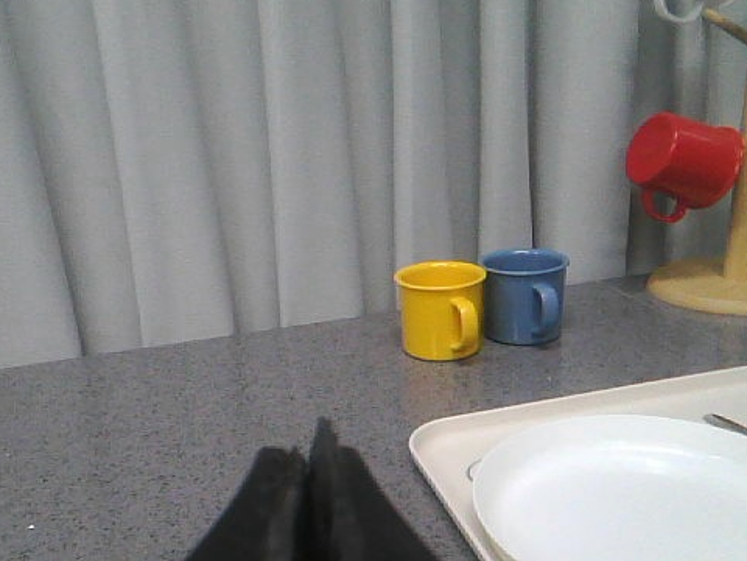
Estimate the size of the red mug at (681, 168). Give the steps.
True size: about 10.2 cm
Edges: (668, 221), (694, 120)
Apparent size = sqrt((694 - 668)^2 + (221 - 120)^2) = 104 px
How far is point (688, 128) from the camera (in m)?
0.680
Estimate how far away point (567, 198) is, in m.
0.785
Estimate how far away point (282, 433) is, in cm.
55.7
